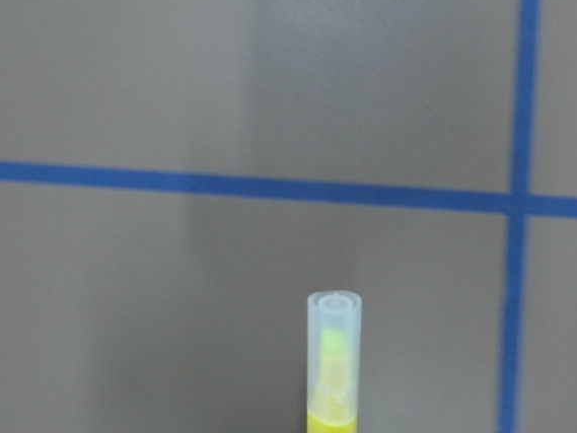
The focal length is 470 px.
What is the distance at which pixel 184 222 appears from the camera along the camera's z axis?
0.820 ft

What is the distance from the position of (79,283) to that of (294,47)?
171 millimetres

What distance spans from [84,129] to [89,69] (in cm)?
3.3

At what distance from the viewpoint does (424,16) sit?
24.1 cm

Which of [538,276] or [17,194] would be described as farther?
[17,194]

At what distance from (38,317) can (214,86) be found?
15.8cm

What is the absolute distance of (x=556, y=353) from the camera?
232 millimetres

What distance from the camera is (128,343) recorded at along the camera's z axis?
0.251 metres

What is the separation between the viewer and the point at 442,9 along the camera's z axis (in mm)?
240

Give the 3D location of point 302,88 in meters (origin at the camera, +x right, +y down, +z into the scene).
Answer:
(0.007, -0.067, 0.246)

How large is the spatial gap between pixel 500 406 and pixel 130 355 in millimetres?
194

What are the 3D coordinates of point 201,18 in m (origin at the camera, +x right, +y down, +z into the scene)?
(-0.047, -0.106, 0.251)

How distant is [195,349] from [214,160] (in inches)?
3.97

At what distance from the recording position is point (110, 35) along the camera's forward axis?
0.836 ft

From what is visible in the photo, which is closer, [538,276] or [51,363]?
[538,276]

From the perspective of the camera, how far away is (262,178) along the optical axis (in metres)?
0.247

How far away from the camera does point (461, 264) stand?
0.779 ft

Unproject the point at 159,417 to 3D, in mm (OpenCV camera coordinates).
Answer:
(-69, 107, 249)

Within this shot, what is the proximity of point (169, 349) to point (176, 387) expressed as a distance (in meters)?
0.021

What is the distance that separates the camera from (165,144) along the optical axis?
25.1cm
